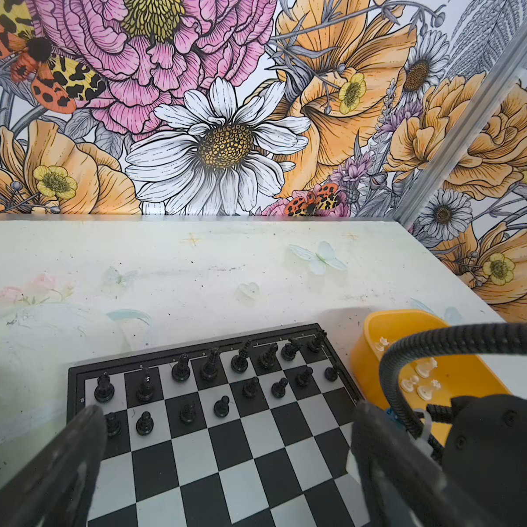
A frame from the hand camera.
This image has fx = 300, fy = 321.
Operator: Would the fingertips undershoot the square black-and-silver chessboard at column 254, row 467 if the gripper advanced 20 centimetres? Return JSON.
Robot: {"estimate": false}
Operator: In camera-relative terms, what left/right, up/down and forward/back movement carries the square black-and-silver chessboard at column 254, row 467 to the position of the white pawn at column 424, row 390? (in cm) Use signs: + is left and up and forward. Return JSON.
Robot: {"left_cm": -24.1, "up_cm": 1.2, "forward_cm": 12.7}
